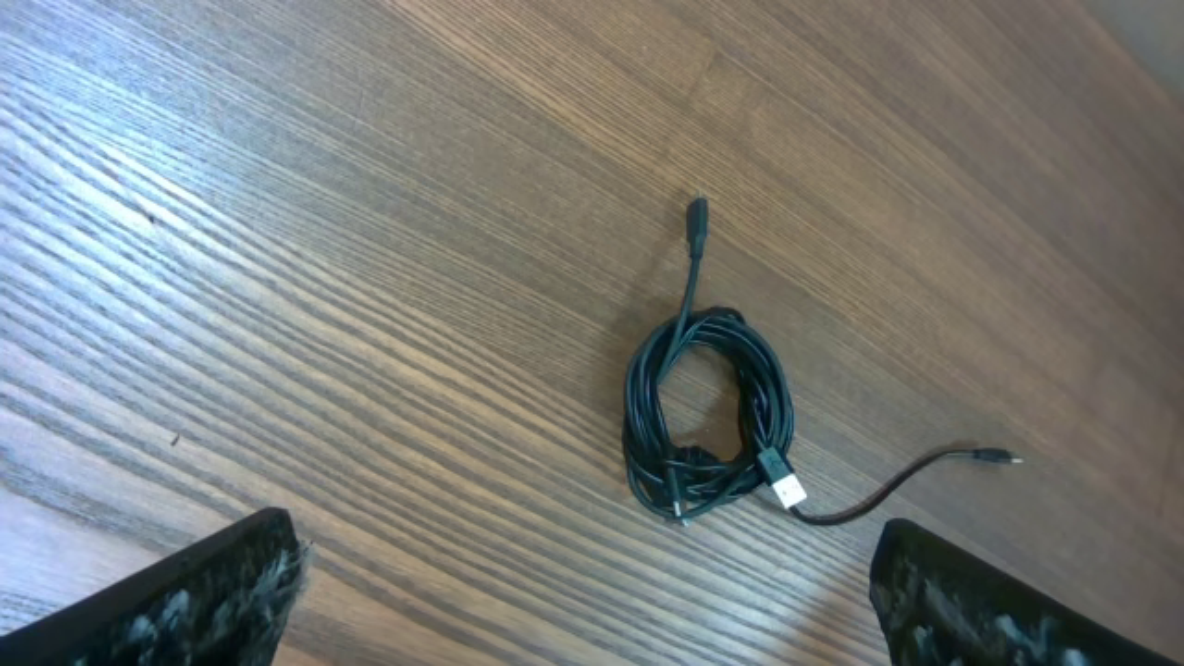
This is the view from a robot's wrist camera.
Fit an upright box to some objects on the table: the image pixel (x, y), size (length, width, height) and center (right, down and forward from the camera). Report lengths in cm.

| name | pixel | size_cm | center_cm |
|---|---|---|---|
| coiled black USB cable | [670, 481] | [20.2, 13.9, 3.1] | [9.0, 4.9, 30.9] |

